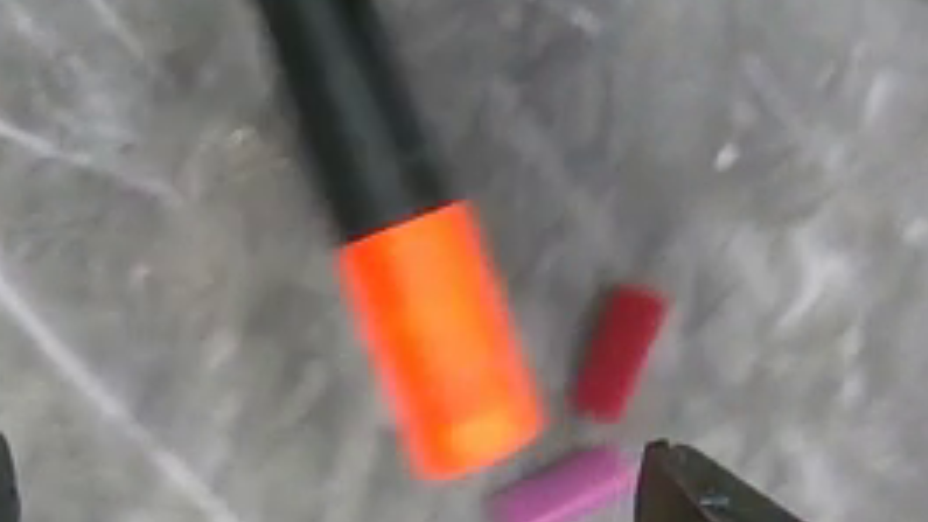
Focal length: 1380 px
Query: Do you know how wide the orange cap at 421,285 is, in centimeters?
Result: 1.9 cm.
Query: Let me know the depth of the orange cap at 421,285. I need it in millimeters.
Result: 170 mm.
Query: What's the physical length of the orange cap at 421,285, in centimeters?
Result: 3.2 cm.
